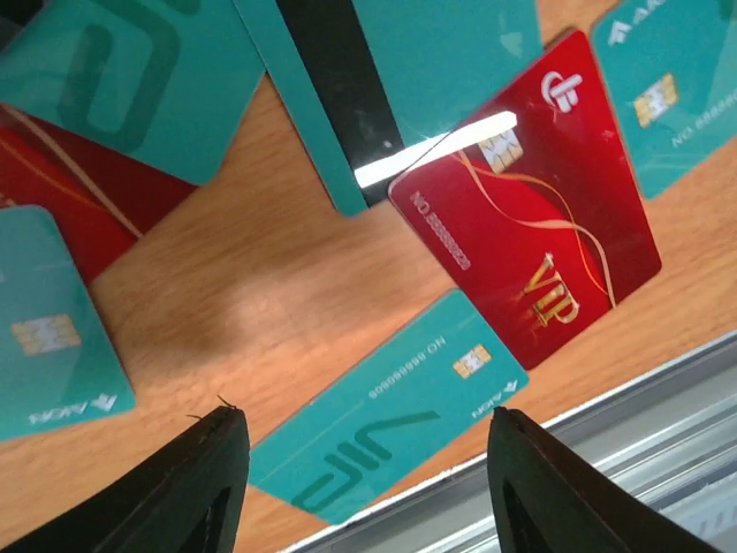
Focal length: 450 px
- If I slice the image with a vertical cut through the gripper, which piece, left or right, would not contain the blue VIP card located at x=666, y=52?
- Left
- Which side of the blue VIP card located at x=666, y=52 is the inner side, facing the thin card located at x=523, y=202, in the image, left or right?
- Left
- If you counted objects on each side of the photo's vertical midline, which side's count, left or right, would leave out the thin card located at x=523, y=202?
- Left
